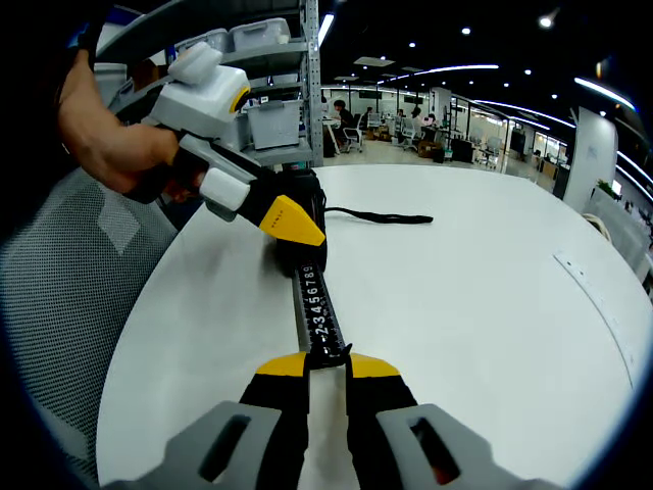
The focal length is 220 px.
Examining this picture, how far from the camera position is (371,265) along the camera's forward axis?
20.9 centimetres

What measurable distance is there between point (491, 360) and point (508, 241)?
20.9 centimetres

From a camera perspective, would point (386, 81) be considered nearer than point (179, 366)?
No

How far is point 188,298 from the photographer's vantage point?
17.7 cm

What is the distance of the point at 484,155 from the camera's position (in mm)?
3913

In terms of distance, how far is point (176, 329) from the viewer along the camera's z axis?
147 millimetres

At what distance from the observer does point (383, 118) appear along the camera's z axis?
5091mm

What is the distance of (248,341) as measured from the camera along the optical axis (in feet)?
0.472

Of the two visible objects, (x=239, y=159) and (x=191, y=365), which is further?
(x=239, y=159)

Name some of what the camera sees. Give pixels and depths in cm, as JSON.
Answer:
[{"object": "blade", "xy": [317, 311], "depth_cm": 14.4}, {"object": "case", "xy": [311, 192], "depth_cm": 18.1}]

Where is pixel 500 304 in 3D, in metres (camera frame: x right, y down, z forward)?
(0.162, 0.050, 0.153)

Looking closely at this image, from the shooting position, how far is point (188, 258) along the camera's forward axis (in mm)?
230

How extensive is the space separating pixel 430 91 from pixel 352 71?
7.675 ft

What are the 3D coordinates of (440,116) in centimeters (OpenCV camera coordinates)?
(304.6, -374.5, 452.6)

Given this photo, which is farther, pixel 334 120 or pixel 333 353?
pixel 334 120

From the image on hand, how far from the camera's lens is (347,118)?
393.7cm

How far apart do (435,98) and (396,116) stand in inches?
59.88

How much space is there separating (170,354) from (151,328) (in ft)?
0.149
